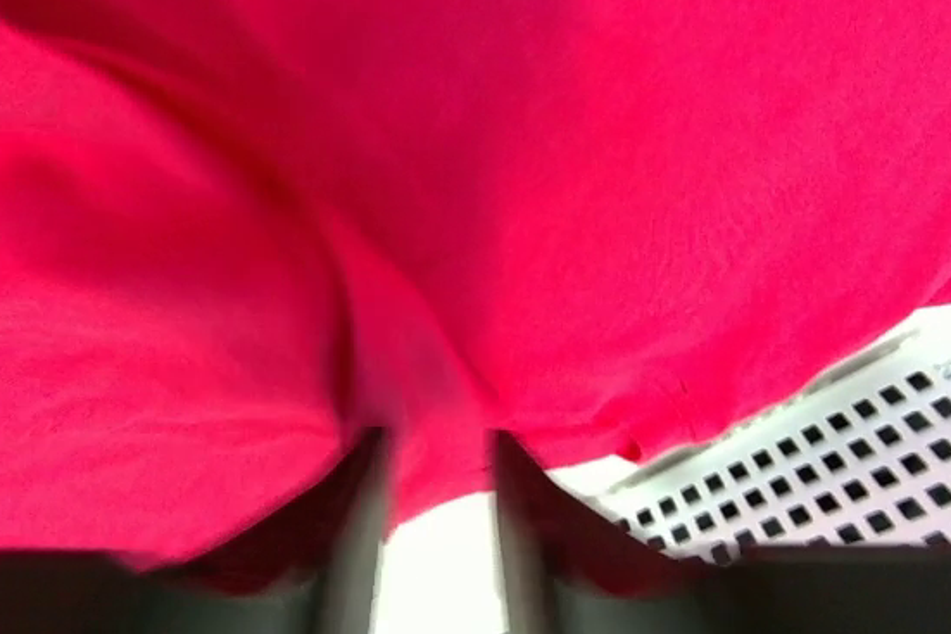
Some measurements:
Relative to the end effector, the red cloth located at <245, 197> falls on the left.
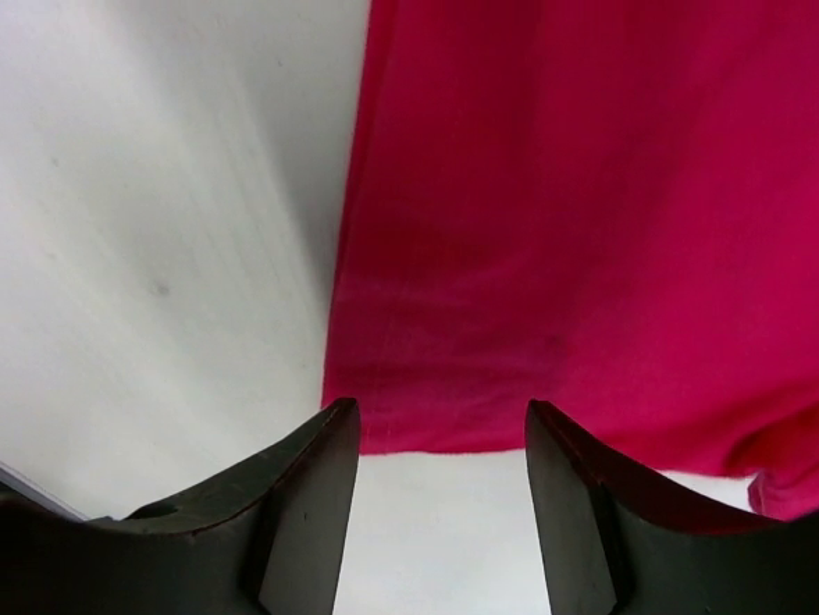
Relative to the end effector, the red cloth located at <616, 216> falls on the right.
